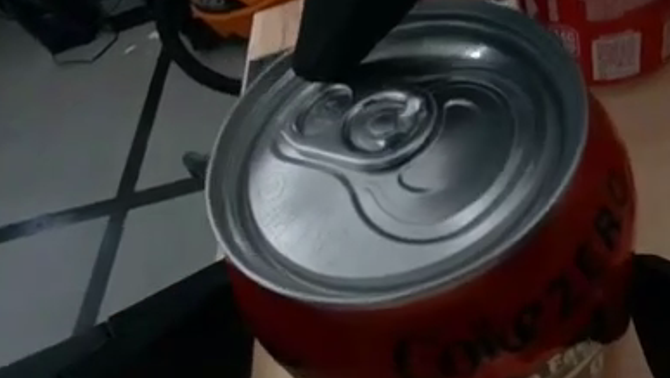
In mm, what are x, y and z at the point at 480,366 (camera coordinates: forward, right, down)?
(72, 19, 23)

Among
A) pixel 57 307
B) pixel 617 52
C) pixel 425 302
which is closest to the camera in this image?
pixel 425 302

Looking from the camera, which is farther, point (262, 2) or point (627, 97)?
point (262, 2)

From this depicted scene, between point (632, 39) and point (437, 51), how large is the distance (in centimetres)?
13.9

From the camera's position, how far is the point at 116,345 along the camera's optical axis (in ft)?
0.23

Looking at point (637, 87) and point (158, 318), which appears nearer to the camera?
point (158, 318)

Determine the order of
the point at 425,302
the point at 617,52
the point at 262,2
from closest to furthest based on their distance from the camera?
the point at 425,302, the point at 617,52, the point at 262,2

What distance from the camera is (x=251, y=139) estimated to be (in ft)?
0.29

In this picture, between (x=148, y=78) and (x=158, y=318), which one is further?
(x=148, y=78)

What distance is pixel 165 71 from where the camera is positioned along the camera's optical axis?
7.522 ft

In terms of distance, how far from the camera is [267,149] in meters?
0.09

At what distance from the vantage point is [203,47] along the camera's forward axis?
2105 millimetres

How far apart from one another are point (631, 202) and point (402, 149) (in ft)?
0.12

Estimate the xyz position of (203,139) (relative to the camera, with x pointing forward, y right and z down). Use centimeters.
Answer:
(194.7, -43.5, -16.6)

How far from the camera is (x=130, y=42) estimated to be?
254.5cm

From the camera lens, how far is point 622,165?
0.08 meters

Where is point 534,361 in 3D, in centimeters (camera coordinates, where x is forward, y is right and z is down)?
(7.4, 2.7, 2.3)

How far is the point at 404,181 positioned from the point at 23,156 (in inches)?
100.38

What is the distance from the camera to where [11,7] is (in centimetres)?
254.8

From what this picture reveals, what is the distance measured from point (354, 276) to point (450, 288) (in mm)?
13

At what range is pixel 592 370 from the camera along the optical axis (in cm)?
8.4

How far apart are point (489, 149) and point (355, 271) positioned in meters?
0.02

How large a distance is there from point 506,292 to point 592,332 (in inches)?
0.80
